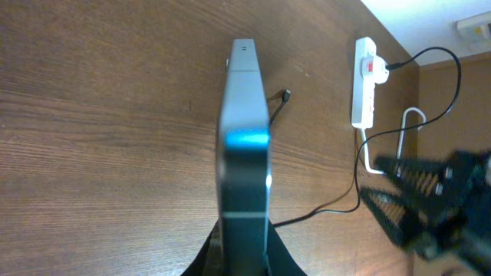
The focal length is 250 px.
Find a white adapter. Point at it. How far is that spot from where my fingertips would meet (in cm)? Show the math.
Where the fingertips would meet: pixel (243, 226), depth ≈ 9.5 cm
White adapter: pixel (370, 73), depth ≈ 52.5 cm
Ahead = object depth - fingertip depth = 52.5 - 9.5 = 43.0 cm
Right of the fingertips ≈ 26.5 cm
Down from the fingertips ≈ -17.2 cm
Straight-line distance = sqrt(ahead^2 + right^2 + down^2) = sqrt(43.0^2 + 26.5^2 + (-17.2)^2) = 53.4 cm
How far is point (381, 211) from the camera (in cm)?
31.3
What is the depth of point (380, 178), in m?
0.652
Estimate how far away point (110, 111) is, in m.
0.245
